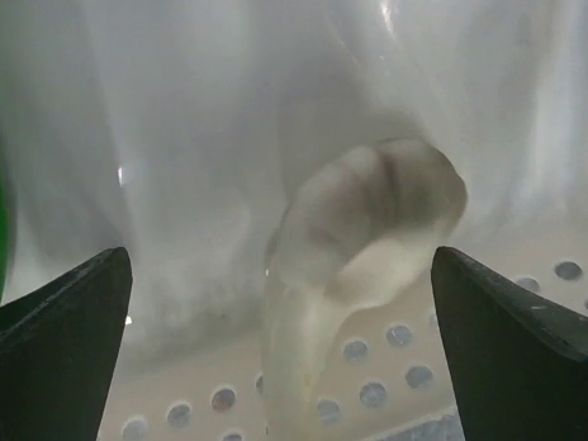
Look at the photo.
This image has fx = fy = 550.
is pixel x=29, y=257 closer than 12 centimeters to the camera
No.

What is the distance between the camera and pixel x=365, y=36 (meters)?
About 0.132 meters.

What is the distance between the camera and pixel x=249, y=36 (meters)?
About 0.125 meters.

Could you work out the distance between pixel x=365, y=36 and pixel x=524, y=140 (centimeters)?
About 6.5 centimeters.

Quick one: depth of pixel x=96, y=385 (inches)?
About 4.8 inches.

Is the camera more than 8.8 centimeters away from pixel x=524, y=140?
Yes.

